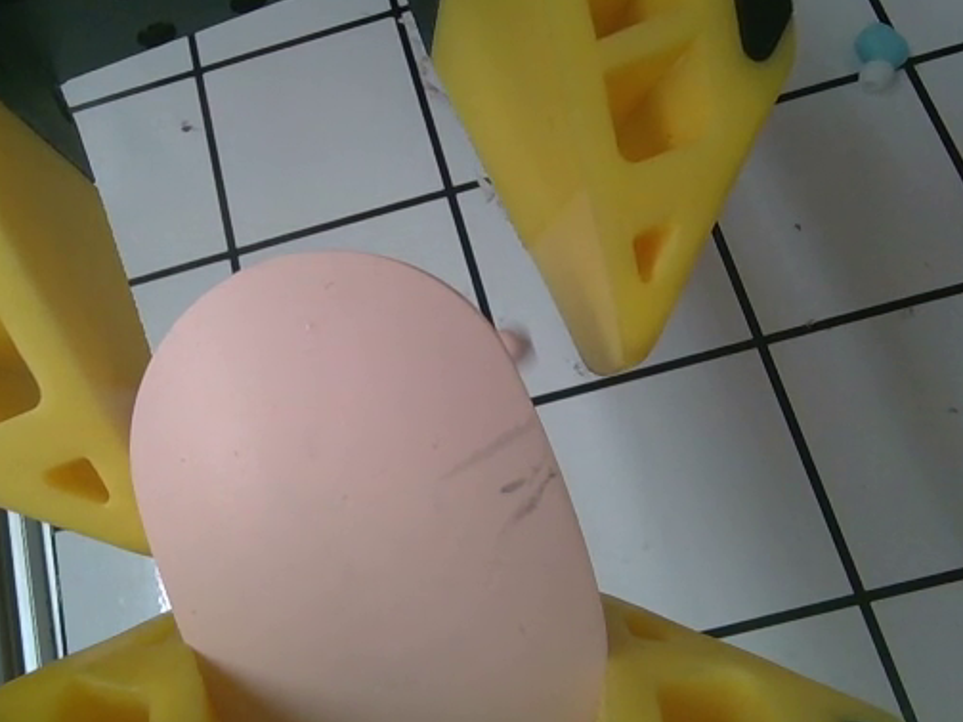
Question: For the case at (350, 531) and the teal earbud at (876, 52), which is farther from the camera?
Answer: the teal earbud

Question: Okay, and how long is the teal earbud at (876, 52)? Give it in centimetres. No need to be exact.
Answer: around 3 cm

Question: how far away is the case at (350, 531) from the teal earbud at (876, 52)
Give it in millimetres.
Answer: around 348 mm

